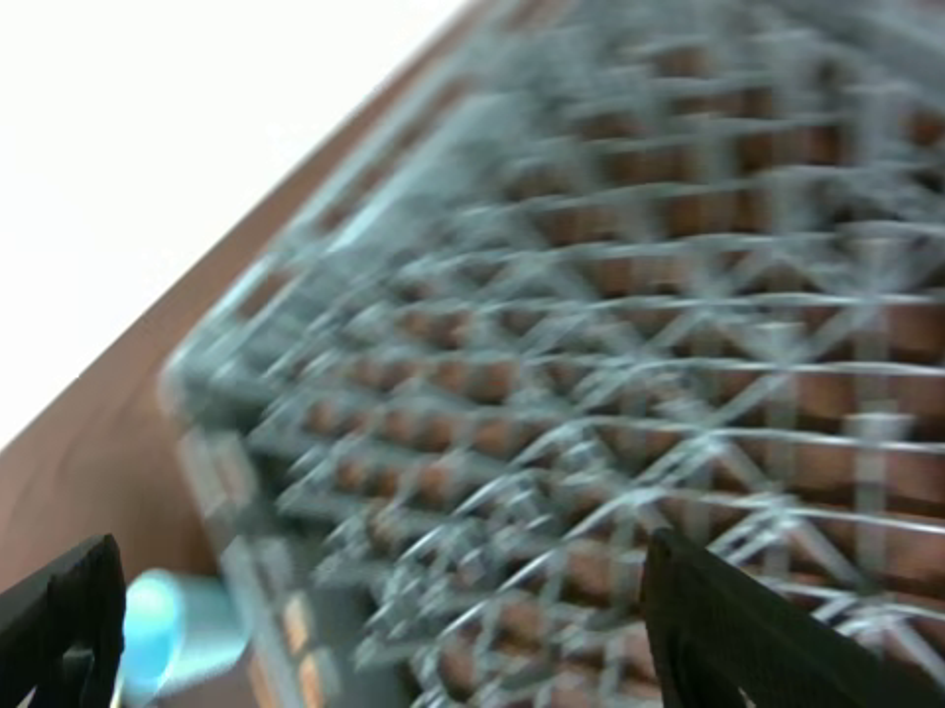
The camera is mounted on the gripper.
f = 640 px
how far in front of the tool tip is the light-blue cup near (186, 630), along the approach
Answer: It's 253 millimeters.
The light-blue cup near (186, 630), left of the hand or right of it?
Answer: Should be left.
